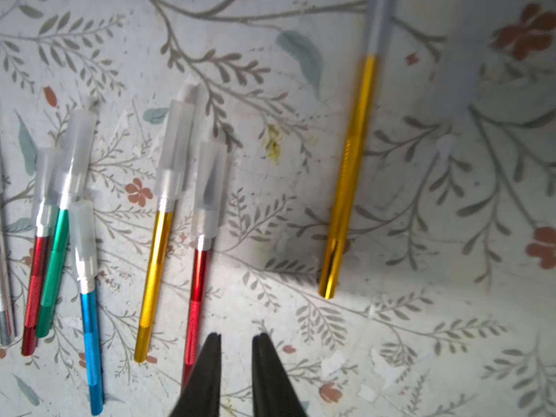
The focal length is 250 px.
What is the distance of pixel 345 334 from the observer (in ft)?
0.43

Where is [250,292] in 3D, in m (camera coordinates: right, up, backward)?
(-0.015, -0.041, -0.128)

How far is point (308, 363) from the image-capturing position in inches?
5.38

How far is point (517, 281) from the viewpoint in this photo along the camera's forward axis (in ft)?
0.39

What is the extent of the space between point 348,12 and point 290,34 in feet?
0.07

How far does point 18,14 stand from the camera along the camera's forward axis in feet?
0.32

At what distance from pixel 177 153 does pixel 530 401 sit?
0.633ft

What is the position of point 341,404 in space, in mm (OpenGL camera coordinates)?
(33, -99, -142)

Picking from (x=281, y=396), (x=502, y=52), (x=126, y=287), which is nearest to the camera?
(x=281, y=396)

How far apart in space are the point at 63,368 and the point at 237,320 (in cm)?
13.8

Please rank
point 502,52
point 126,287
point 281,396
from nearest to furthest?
point 281,396 → point 502,52 → point 126,287

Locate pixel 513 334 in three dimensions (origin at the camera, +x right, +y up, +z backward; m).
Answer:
(0.101, -0.051, -0.125)

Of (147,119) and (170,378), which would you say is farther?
(170,378)

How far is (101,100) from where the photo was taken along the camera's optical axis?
10.6 centimetres

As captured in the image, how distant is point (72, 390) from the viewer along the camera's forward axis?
0.16m

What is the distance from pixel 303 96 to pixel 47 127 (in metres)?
0.13

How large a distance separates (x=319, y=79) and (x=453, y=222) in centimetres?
7.8

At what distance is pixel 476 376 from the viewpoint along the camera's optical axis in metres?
0.13

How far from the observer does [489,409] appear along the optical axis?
0.447ft

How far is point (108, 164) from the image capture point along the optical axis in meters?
0.11

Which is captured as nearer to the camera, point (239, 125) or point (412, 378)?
point (239, 125)

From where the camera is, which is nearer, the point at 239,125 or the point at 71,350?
the point at 239,125

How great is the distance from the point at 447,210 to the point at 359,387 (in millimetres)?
94
